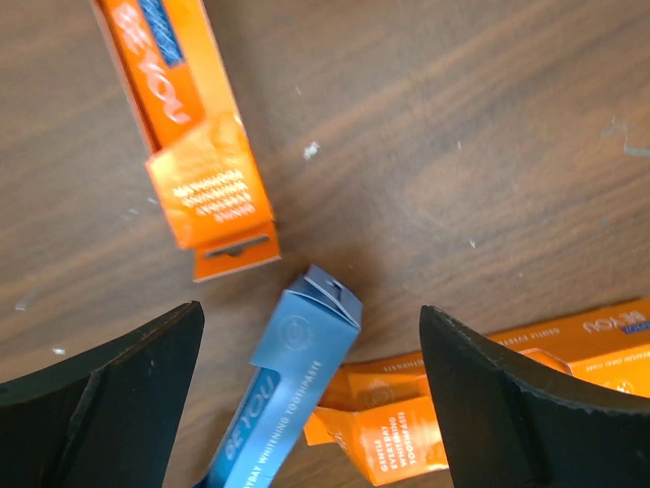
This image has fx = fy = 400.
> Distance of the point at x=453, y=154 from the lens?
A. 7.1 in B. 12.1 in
A
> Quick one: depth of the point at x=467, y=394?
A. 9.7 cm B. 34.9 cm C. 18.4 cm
A
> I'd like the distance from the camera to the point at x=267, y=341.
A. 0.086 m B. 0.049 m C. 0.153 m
C
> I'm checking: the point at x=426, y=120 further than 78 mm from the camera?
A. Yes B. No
A
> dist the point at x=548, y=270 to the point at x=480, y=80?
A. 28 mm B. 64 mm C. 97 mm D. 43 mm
C
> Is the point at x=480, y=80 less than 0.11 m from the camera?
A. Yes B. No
B
